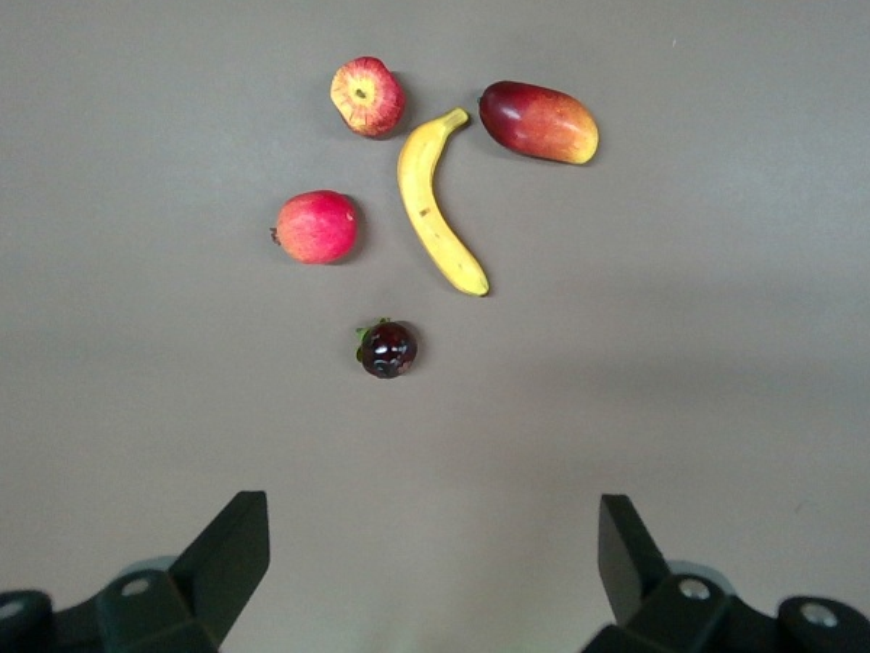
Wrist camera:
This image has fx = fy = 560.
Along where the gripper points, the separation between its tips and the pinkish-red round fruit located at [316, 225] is 0.391 meters.
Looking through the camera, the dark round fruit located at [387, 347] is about 0.581 meters away.
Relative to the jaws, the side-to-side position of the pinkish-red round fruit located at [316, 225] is 0.137 meters left.
